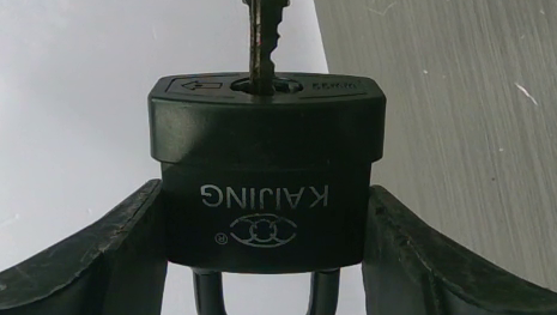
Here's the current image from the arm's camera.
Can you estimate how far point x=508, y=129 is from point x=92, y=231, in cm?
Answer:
38.1 centimetres
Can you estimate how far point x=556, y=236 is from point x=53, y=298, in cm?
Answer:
40.1 centimetres
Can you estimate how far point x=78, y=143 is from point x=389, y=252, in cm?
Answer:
58.3 centimetres
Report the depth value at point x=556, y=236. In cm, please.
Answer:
39.0 centimetres
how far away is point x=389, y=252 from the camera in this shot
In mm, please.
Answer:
105 millimetres
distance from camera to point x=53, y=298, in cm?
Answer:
6.9 centimetres
